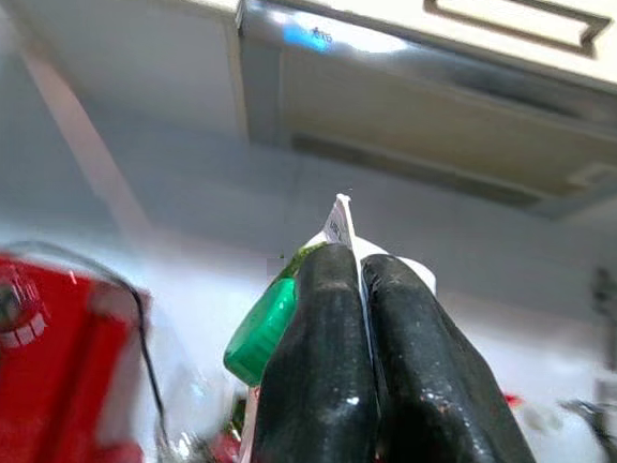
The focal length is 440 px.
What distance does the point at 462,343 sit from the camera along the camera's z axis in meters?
0.065

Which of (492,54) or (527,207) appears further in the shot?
(527,207)

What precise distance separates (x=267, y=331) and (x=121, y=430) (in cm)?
57.9

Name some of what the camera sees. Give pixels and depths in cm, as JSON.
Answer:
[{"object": "green cap", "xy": [262, 332], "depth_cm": 9.9}]

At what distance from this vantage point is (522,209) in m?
0.788

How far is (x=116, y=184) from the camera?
0.718 m

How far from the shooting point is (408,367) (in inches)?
2.32

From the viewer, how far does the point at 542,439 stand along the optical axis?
0.508 m

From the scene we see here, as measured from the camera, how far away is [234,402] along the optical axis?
1.864 ft

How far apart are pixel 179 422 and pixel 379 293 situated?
53.6 cm

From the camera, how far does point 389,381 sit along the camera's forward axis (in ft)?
0.196

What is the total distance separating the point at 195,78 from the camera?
0.596 meters

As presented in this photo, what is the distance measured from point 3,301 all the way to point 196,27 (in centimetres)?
35.4

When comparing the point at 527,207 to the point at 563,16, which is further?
the point at 527,207

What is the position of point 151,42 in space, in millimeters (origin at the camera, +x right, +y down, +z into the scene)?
(-191, -230, 530)

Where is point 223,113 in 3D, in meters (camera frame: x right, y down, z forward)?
(-0.134, -0.186, 0.683)

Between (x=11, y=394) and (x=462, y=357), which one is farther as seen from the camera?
(x=11, y=394)

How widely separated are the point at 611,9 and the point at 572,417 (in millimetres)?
469
